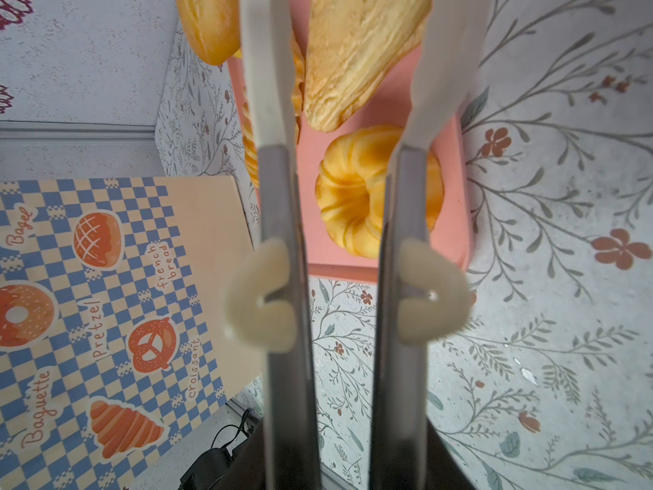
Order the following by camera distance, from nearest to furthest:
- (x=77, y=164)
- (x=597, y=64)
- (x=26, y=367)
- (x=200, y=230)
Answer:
(x=597, y=64), (x=26, y=367), (x=200, y=230), (x=77, y=164)

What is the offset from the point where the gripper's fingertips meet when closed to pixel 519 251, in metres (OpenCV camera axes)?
(0.106, -0.045, 0.055)

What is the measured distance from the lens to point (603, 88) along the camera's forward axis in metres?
0.110

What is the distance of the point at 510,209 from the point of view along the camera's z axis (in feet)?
0.490

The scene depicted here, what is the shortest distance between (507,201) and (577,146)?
39 millimetres

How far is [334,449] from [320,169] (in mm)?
367

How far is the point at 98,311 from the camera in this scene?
0.954 feet

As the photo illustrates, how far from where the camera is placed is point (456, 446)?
0.218 metres

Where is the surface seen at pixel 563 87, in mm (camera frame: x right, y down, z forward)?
(113, -70, 120)

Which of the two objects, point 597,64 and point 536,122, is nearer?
point 597,64

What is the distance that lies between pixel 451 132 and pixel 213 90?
393mm

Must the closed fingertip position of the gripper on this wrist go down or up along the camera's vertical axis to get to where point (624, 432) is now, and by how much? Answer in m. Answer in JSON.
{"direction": "down", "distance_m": 0.043}

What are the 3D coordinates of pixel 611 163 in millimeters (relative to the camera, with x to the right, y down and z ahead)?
(129, -34, 113)

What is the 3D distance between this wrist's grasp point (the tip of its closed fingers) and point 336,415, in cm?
30.6

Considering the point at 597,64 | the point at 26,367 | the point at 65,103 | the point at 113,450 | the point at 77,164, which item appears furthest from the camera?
the point at 77,164

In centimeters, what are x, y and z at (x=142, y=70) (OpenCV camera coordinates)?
(-39.6, -35.5, 61.5)

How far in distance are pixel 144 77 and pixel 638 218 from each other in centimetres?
83.1

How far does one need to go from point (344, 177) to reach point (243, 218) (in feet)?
0.833

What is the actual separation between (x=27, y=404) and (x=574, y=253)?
0.407 m

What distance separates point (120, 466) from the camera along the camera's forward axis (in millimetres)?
280

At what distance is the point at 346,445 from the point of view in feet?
1.164

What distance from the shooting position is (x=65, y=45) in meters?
0.521

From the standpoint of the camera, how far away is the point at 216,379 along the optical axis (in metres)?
0.358

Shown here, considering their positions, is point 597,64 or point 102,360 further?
point 102,360

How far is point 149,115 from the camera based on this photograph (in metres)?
0.778

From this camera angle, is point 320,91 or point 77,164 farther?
point 77,164

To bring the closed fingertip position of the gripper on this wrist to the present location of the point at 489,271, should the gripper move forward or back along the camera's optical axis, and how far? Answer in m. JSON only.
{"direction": "forward", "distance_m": 0.071}
